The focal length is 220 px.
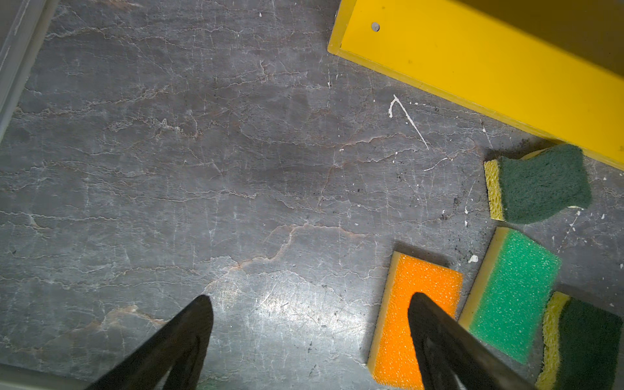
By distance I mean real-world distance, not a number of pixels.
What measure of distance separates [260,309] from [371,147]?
0.639ft

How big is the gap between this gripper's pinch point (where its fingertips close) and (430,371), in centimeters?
4.8

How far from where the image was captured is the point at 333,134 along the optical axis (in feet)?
0.776

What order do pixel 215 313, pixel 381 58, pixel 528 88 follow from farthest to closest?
pixel 528 88
pixel 381 58
pixel 215 313

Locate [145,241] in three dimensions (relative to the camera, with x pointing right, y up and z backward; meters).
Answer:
(-0.158, -0.050, -0.207)

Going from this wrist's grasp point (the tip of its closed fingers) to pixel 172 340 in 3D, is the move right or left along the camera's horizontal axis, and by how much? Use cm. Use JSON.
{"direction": "left", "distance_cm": 4.4}

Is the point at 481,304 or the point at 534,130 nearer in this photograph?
the point at 481,304

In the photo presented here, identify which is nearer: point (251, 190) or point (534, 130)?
point (251, 190)

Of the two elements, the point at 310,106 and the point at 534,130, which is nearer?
the point at 310,106

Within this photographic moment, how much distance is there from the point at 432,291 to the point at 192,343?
22.1 centimetres

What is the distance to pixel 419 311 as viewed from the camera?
8.8 cm

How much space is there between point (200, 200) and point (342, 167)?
0.486 ft

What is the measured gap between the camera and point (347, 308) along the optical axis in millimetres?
227

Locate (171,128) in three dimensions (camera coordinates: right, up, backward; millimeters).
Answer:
(-139, 52, -216)

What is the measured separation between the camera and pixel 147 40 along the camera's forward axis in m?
0.219

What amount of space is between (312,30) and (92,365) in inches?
14.59

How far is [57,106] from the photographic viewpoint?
0.205 meters

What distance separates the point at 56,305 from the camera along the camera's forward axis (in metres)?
0.195

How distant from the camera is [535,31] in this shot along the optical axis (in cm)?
26.2

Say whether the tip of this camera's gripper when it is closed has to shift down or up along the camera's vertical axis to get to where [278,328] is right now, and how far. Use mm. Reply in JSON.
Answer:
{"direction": "down", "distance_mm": 82}

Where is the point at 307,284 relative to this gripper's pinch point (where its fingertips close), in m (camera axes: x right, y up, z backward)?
(-0.004, -0.044, -0.129)

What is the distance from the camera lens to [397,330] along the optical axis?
0.212 metres

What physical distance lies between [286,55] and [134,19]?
15.5 cm

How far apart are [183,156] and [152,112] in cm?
5.0

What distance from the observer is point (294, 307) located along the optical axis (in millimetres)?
220

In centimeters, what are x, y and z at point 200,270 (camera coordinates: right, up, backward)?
(-10.8, -7.7, -21.1)

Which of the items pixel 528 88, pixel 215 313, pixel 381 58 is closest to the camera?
pixel 215 313
